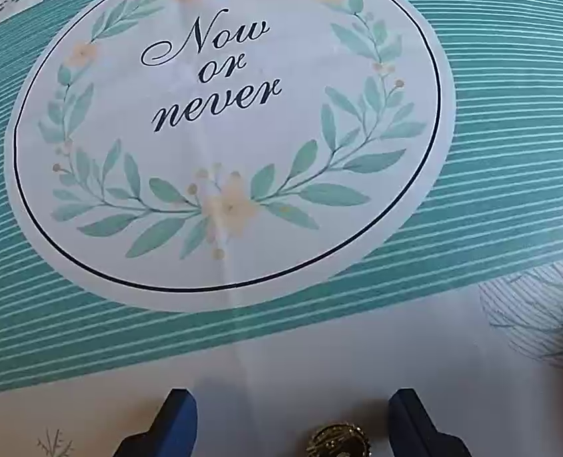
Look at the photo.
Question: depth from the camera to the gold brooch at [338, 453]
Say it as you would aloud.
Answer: Eleven centimetres

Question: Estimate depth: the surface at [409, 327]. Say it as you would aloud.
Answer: Thirteen centimetres

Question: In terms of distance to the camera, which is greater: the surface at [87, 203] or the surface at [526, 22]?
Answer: The surface at [526, 22]

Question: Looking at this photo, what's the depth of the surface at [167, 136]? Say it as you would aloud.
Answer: Sixteen centimetres

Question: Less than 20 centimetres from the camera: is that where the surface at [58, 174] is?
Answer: Yep

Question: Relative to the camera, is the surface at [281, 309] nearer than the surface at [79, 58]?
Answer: Yep

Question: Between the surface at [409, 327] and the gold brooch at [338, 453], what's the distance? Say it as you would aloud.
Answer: Five centimetres

